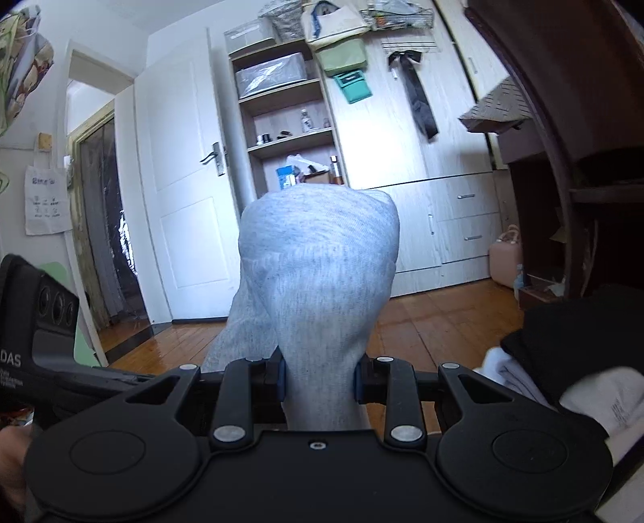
Prompt: Depth ordering question: the point at (552,228) in front of the point at (440,133) relative to the camera?
Response: yes

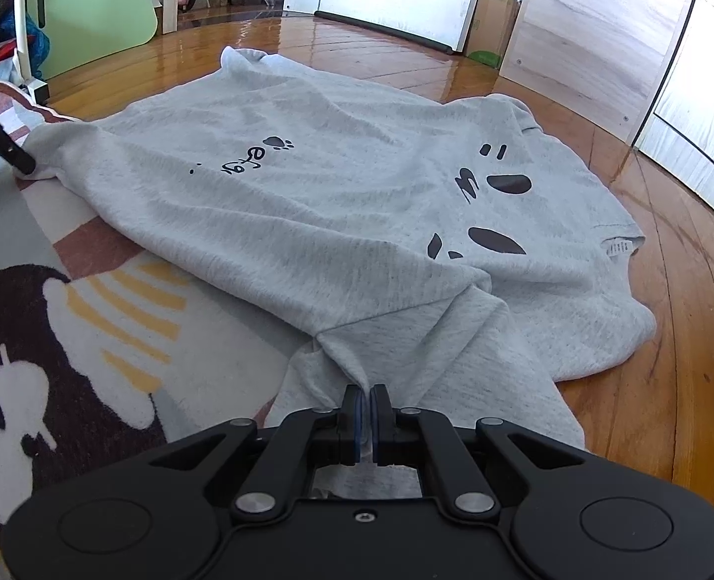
Prompt: Depth ordering question: the point at (455,153) in front of the point at (676,330) relative to the camera?
Response: no

